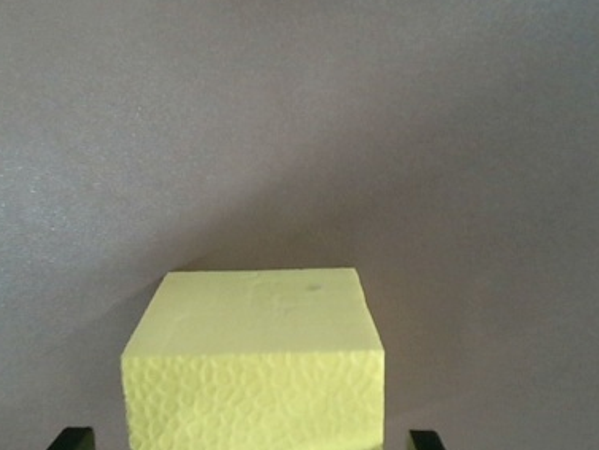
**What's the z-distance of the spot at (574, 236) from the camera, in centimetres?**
About 19.8 cm

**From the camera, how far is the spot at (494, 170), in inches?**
About 7.6 in

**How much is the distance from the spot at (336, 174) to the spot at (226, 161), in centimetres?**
About 3.4 cm

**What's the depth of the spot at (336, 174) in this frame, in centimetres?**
About 19.2 cm

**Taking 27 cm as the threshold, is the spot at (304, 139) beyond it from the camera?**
No

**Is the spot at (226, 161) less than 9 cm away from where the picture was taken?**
No

